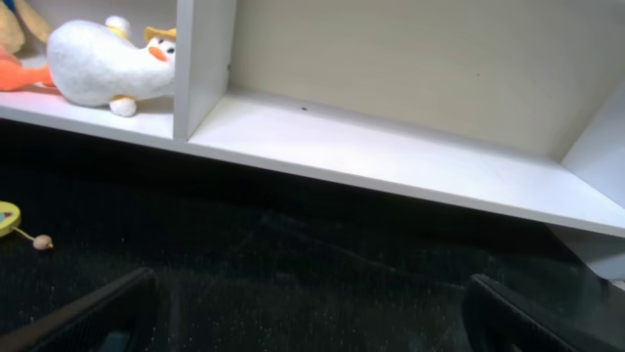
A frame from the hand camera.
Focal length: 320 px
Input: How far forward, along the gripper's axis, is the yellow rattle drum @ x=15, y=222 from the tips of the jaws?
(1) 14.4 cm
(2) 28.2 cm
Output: (1) 14.4 cm
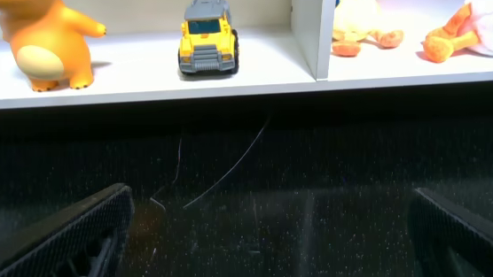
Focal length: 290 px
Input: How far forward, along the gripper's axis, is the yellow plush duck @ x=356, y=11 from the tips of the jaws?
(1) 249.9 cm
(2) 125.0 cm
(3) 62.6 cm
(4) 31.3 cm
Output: (4) 31.3 cm
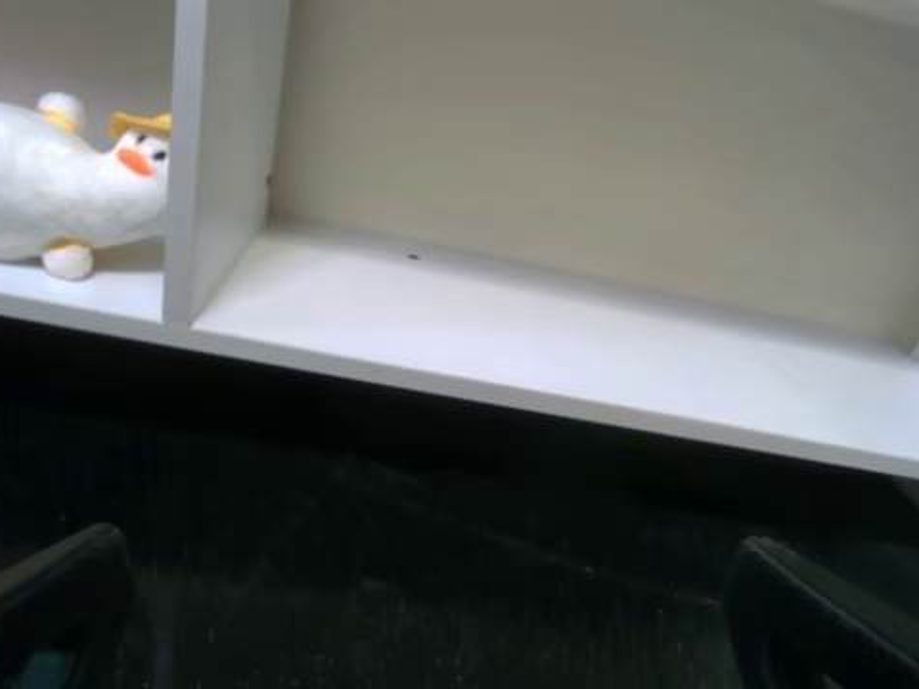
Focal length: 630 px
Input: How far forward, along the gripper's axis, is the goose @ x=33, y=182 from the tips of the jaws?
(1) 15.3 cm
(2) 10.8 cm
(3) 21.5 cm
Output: (3) 21.5 cm
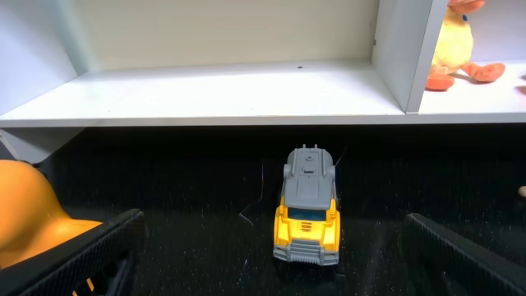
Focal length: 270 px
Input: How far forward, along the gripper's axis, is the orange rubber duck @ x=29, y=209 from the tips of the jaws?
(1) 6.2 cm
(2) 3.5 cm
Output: (1) 6.2 cm
